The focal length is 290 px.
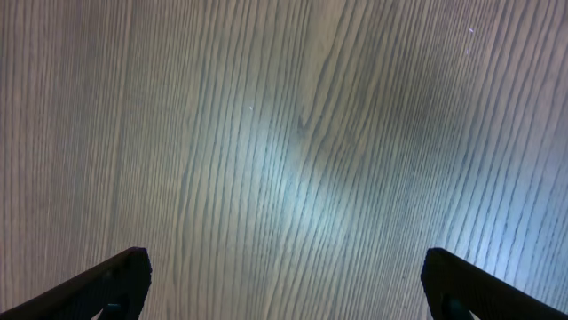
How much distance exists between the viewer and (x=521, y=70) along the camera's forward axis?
0.878 ft

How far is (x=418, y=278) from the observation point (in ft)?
0.99

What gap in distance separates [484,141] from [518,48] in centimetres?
9.0

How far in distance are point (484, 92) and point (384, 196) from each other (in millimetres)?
136

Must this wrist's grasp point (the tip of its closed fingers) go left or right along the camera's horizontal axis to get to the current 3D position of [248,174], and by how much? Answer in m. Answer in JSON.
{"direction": "left", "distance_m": 0.035}

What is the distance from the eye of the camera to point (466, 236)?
0.29 metres

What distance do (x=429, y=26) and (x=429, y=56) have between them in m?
0.03

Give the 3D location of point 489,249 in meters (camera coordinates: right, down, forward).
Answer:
(0.211, 0.092, 0.289)

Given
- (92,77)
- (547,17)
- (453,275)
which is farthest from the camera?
(92,77)

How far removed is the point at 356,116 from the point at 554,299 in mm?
268

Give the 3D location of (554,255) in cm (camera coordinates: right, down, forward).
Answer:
(26.8, 9.5, 28.1)

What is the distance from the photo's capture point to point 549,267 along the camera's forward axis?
0.928 feet

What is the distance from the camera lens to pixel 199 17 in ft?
1.00

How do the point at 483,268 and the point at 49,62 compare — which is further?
the point at 49,62

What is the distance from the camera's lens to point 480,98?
275mm

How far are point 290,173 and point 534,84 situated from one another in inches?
9.71

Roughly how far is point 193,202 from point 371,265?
0.681ft

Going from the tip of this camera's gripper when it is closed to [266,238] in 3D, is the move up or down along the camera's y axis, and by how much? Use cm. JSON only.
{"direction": "down", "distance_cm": 5.4}

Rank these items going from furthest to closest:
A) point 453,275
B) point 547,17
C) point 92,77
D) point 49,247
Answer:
point 49,247, point 92,77, point 547,17, point 453,275

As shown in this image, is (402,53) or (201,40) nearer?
(402,53)

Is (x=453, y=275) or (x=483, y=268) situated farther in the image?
(x=483, y=268)

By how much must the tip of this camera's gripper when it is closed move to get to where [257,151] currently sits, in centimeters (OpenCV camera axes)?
(-2.5, -4.3, 21.6)

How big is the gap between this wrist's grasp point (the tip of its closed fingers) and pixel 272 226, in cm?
22.7

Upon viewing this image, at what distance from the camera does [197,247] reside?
0.33 meters

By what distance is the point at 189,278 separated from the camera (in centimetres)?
33.9

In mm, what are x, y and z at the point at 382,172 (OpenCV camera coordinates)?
(104, 14, 295)

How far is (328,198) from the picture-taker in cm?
30.6
